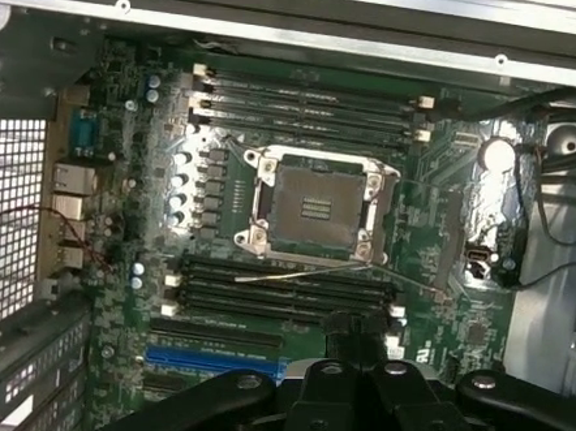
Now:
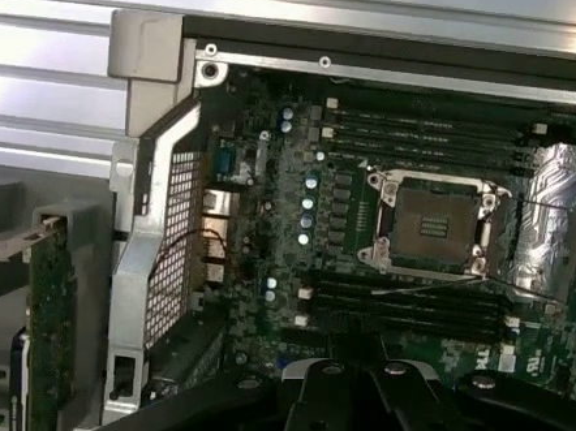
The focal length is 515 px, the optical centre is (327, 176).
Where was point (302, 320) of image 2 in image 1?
[169, 310]
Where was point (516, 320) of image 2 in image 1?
[401, 310]
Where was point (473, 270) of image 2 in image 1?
[358, 255]
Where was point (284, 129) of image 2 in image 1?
[151, 99]
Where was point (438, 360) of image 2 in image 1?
[321, 352]
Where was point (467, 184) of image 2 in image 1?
[352, 162]
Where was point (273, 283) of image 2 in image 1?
[140, 269]
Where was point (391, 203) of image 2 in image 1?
[270, 182]
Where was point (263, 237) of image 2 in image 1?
[130, 218]
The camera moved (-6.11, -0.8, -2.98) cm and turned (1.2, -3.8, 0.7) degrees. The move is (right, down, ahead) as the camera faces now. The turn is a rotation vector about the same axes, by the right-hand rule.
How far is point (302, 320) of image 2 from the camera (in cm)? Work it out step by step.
Match in image 1: (169, 310)
Lens distortion: small
Without the rotation = (169, 310) rotated by (-1.2, 3.8, -0.7) degrees = (207, 321)
Disparity in x = 207 - 302 = -95 px
Pixels from centre = 207 - 327 = -120 px
Depth = (focal length × move right - pixels from centre × move ahead) / disparity = (515 × (-6.11) - (-120) × (-2.98)) / (-95) = (-3146.65 - 357.6) / (-95) = -3504.25 / (-95) = 36.9 cm
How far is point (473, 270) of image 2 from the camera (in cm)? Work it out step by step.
Match in image 1: (358, 255)
Lens distortion: small
Without the rotation = (358, 255) rotated by (-1.2, 3.8, -0.7) degrees = (394, 266)
Disparity in x = 394 - 473 = -79 px
Pixels from centre = 394 - 327 = 67 px
Depth = (focal length × move right - pixels from centre × move ahead) / disparity = (515 × (-6.11) - 67 × (-2.98)) / (-79) = (-3146.65 - (-199.66)) / (-79) = -2946.99 / (-79) = 37.3 cm
